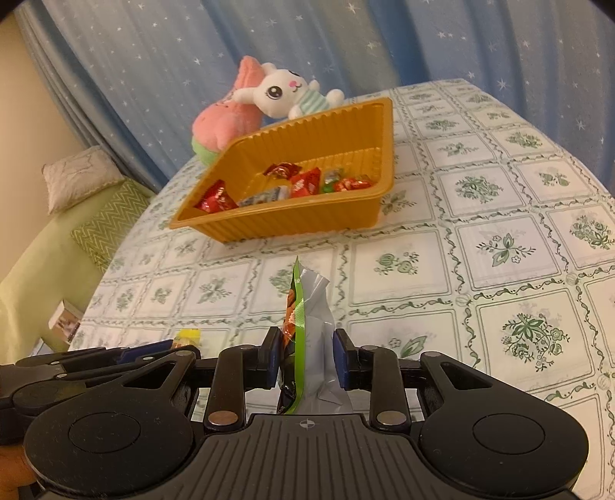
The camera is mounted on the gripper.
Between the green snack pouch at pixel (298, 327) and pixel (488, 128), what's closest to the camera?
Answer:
The green snack pouch at pixel (298, 327)
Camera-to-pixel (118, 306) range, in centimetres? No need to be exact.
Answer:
Around 38 centimeters
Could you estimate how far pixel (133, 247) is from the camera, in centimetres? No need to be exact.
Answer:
Around 50 centimeters
